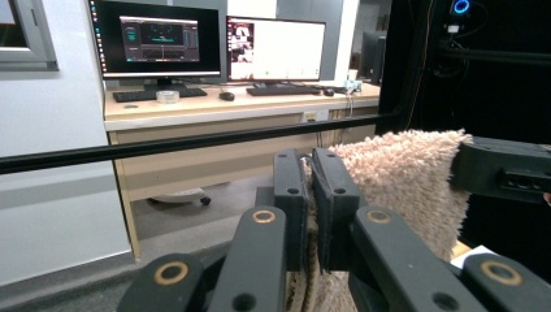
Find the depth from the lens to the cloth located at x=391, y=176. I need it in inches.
Depth: 6 inches.

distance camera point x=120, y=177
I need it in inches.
The depth is 48 inches.

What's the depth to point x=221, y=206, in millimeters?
Somewhere near 1852 millimeters.

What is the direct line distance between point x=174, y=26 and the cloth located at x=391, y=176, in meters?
The distance is about 1.58 meters.

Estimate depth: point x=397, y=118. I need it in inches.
Depth: 56 inches.

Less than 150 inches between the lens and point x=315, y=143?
yes

